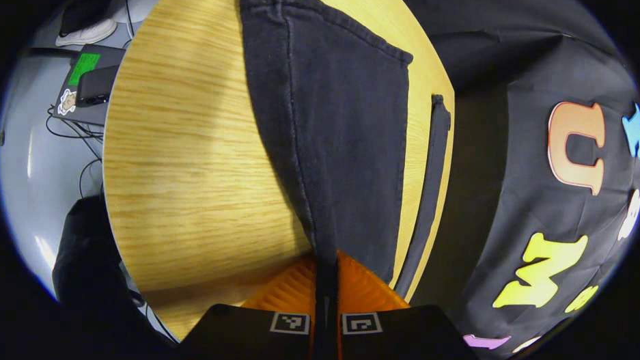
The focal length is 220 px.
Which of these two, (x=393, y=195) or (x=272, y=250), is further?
(x=393, y=195)

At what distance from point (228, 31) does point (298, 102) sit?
5.4 centimetres

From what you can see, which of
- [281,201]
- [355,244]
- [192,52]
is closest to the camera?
[192,52]

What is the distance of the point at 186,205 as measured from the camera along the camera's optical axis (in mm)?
78

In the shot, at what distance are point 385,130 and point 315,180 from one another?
9.9cm

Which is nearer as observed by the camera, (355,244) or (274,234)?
(274,234)

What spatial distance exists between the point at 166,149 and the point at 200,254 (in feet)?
0.181

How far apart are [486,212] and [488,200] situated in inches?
1.52

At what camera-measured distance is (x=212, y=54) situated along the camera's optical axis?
0.229ft

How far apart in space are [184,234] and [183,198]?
19 millimetres

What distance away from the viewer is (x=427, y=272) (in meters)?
0.625

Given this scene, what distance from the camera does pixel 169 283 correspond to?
7.3cm

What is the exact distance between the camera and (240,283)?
0.104 metres

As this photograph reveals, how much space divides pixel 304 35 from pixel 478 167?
2.024 ft

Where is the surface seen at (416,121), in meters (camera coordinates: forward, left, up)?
(0.260, -0.128, 0.087)

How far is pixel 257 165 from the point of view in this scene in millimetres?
102

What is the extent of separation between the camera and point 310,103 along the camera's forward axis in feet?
0.357

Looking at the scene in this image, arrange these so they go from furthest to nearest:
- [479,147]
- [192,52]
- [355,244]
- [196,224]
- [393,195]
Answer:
1. [479,147]
2. [393,195]
3. [355,244]
4. [196,224]
5. [192,52]

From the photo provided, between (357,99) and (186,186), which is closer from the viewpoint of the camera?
(186,186)

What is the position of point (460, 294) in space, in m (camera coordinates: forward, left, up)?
(0.530, -0.465, -0.456)

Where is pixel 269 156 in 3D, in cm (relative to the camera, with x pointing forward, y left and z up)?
(10.5, 2.5, 1.3)

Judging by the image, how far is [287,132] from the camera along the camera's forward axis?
100 mm

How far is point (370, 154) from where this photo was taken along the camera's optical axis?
167 millimetres
